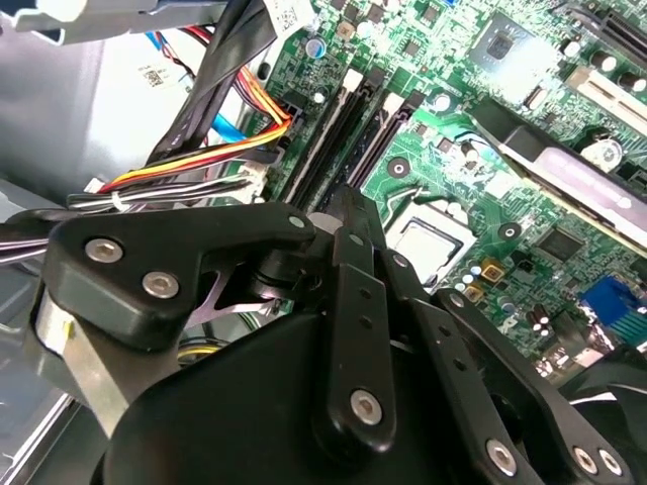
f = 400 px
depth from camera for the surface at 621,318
0.219 meters.
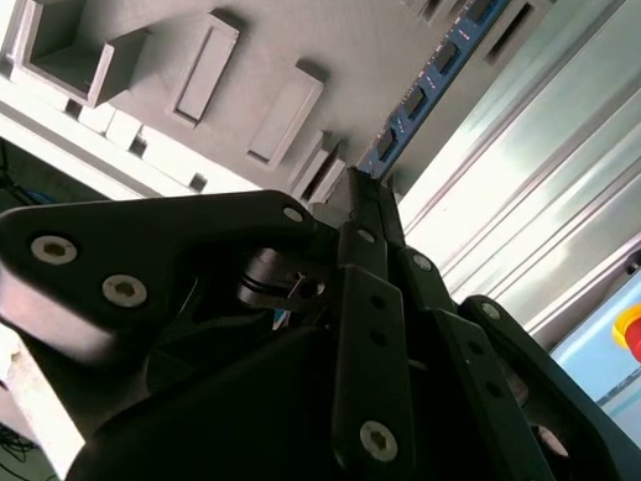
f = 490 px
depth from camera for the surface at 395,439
0.067 meters.
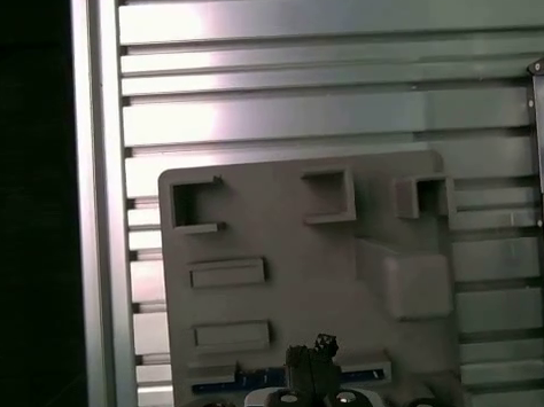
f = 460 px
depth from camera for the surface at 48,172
1.171 meters.
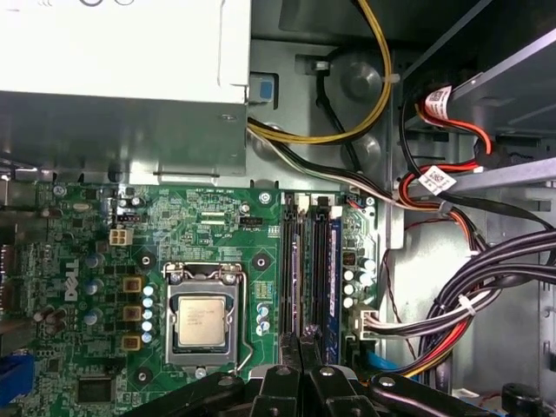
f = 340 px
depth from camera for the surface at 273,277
0.234 meters.
